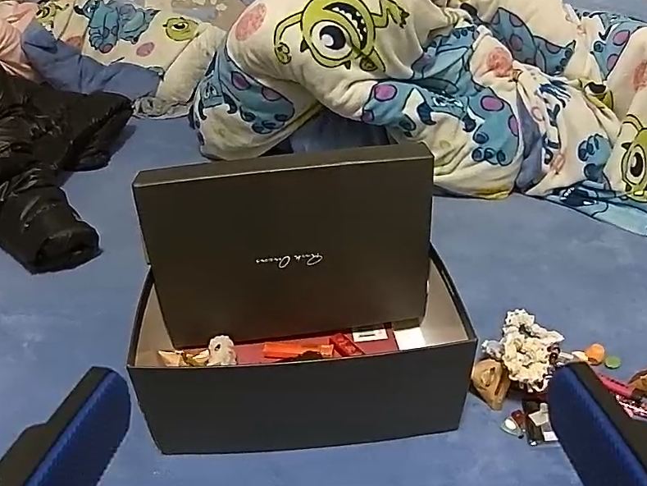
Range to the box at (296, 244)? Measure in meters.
0.530 m.
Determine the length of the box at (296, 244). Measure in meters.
0.307 m.
